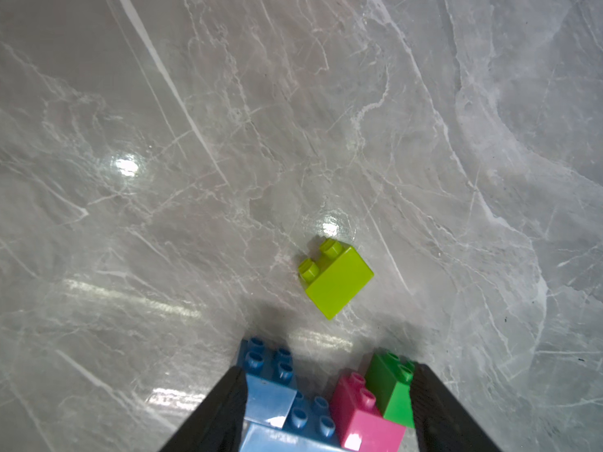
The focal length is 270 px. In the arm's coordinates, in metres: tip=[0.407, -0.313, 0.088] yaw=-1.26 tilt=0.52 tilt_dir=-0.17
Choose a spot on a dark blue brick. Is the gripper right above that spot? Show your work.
Dark blue brick: at (270, 365)
Going straight down, the gripper lands at: (300, 314)
Gap right in the picture ≈ -0.019 m
Gap up in the picture ≈ -0.019 m
Picture right, in the arm's axes = (cos(yaw), sin(yaw)) = (cos(-1.26), sin(-1.26)) = (0.306, -0.952)
Picture up, in the arm's axes = (-sin(yaw), cos(yaw)) = (0.952, 0.306)
Move = gap right × picture right + gap up × picture up = -0.019 × (0.306, -0.952) + (-0.019) × (0.952, 0.306) = (-0.024, 0.012) m
Goal = tip + move = (0.407, -0.313) + (-0.024, 0.012) = (0.383, -0.301) m
Distance to move = √((-0.024)² + 0.012²) = 0.027 m
Lined up (within 0.02 m)? 0.027 ≥ 0.02, so no
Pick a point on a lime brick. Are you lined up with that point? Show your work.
Lime brick: at (336, 280)
Going straight down, the gripper lands at: (300, 314)
Gap right in the picture ≈ 0.013 m
Gap up in the picture ≈ 0.024 m
Picture right, in the arm's axes = (cos(yaw), sin(yaw)) = (cos(-1.26), sin(-1.26)) = (0.306, -0.952)
Picture up, in the arm's axes = (-sin(yaw), cos(yaw)) = (0.952, 0.306)
Move = gap right × picture right + gap up × picture up = 0.013 × (0.306, -0.952) + 0.024 × (0.952, 0.306) = (0.027, -0.005) m
Goal = tip + move = (0.407, -0.313) + (0.027, -0.005) = (0.434, -0.318) m
Distance to move = √(0.027² + (-0.005)²) = 0.027 m
Lined up (within 0.02 m)? 0.027 ≥ 0.02, so no
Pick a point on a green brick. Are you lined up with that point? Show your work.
Green brick: at (392, 387)
Going straight down, the gripper lands at: (300, 314)
Gap right in the picture ≈ 0.045 m
Gap up in the picture ≈ -0.032 m
Picture right, in the arm's axes = (cos(yaw), sin(yaw)) = (cos(-1.26), sin(-1.26)) = (0.306, -0.952)
Picture up, in the arm's axes = (-sin(yaw), cos(yaw)) = (0.952, 0.306)
Move = gap right × picture right + gap up × picture up = 0.045 × (0.306, -0.952) + (-0.032) × (0.952, 0.306) = (-0.017, -0.053) m
Goal = tip + move = (0.407, -0.313) + (-0.017, -0.053) = (0.390, -0.366) m
Distance to move = √((-0.017)² + (-0.053)²) = 0.056 m
Lined up (within 0.02 m)? 0.056 ≥ 0.02, so no
